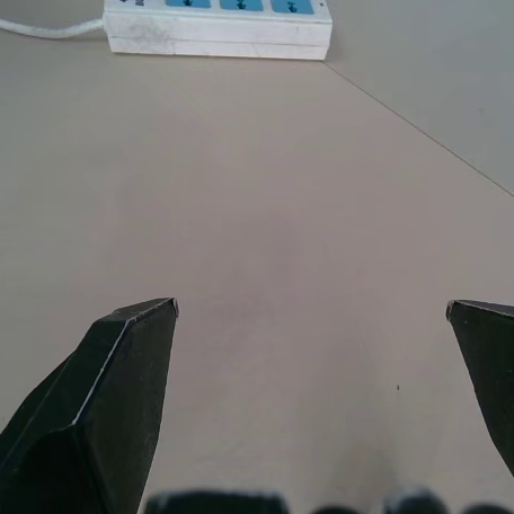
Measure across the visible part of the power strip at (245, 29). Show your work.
Physical size ≈ 17.8 cm
Edges: (106, 29), (330, 29)
Size in pixels = 330 - 106 = 224 px
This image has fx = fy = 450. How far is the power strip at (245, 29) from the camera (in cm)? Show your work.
Distance = focal length * physical size / size in pixels = 450 * 17.8 / 224 = 35.8 cm
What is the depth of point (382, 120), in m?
0.37
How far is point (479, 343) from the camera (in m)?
0.09
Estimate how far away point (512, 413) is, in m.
0.08
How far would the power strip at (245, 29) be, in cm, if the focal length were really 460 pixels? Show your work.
Distance = focal length * physical size / size in pixels = 460 * 17.8 / 224 = 36.6 cm
